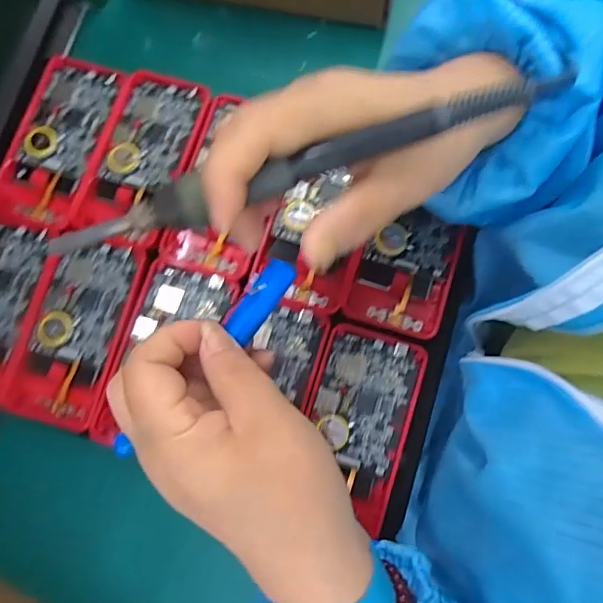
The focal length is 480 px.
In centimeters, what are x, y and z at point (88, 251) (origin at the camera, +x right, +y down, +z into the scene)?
(-14.6, -3.4, 32.8)

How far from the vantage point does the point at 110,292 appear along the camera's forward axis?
0.32m

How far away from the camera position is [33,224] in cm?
33.3

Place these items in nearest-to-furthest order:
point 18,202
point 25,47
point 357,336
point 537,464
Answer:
point 537,464 < point 357,336 < point 18,202 < point 25,47

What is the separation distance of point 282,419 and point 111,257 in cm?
20.1

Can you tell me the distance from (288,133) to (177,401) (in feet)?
0.36

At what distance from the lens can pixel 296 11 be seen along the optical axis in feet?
1.18

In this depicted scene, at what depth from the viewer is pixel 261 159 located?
17.6 centimetres

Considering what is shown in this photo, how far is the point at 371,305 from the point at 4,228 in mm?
259

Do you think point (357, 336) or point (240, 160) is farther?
point (357, 336)

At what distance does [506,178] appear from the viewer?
0.24m

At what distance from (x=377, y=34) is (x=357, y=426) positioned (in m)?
0.28

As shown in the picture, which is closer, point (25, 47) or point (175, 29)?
point (175, 29)

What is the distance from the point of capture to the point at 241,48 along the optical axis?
14.38 inches

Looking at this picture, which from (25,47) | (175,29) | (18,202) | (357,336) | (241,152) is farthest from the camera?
(25,47)

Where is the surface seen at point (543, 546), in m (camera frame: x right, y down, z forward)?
(0.098, 0.099, 0.193)

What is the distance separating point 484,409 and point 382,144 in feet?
0.43

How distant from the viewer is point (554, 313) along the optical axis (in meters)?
0.20

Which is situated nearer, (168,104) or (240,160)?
(240,160)

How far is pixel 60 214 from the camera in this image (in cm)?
33.4

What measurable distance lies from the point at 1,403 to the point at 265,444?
226mm

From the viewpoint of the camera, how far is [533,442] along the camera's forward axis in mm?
204

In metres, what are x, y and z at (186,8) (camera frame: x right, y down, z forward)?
(-0.089, -0.228, 0.372)
